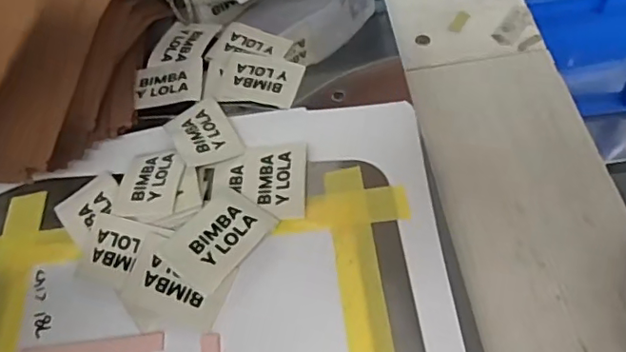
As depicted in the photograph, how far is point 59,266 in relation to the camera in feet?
1.136

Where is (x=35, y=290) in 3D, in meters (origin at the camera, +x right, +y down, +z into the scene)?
(-0.168, 0.070, 0.341)

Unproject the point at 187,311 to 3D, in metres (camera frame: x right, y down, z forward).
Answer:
(-0.071, 0.077, 0.319)

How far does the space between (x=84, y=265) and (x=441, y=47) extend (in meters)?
0.304

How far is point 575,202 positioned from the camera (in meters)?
0.357

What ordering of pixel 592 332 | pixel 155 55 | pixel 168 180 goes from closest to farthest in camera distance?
pixel 592 332 < pixel 168 180 < pixel 155 55

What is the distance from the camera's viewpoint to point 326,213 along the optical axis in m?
0.349

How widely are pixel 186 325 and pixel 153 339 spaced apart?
0.020 metres

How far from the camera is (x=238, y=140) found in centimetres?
38.4

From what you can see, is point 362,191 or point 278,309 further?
point 362,191

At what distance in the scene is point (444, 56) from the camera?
0.438 meters

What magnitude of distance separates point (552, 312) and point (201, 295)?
0.659ft

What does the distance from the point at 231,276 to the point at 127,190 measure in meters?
0.093

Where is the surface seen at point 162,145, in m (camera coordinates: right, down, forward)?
(-0.103, -0.021, 0.386)

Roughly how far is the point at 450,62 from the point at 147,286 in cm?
27.5

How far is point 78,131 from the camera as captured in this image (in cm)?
37.0

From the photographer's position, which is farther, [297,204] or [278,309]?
[297,204]

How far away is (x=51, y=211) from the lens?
0.369 m

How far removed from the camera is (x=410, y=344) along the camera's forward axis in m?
0.303

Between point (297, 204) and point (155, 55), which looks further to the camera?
point (155, 55)

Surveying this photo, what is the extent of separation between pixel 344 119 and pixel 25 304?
232 millimetres

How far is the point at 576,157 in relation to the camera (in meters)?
0.374

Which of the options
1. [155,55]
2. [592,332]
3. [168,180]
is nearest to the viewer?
[592,332]
